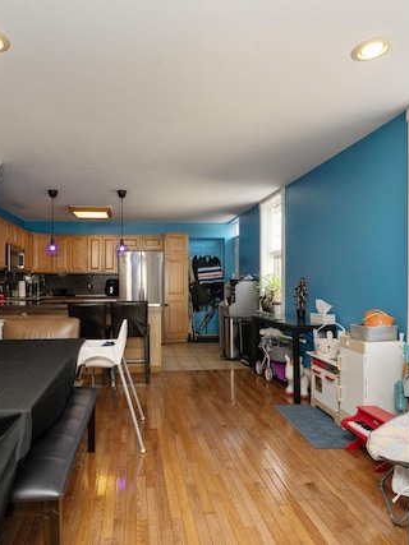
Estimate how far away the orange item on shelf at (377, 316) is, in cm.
273.8
